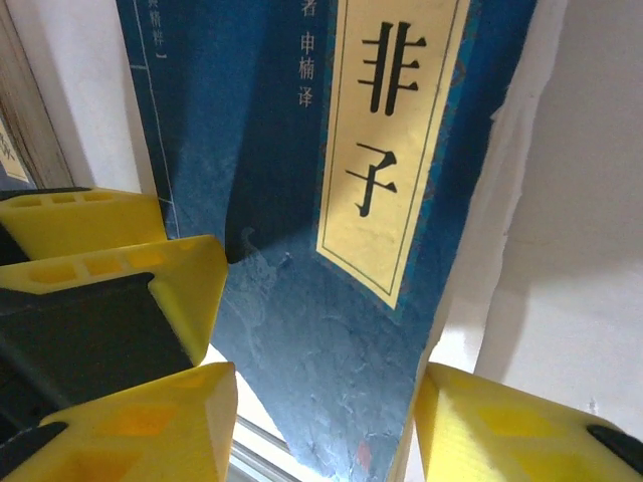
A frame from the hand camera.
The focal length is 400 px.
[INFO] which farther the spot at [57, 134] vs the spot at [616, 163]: the spot at [57, 134]
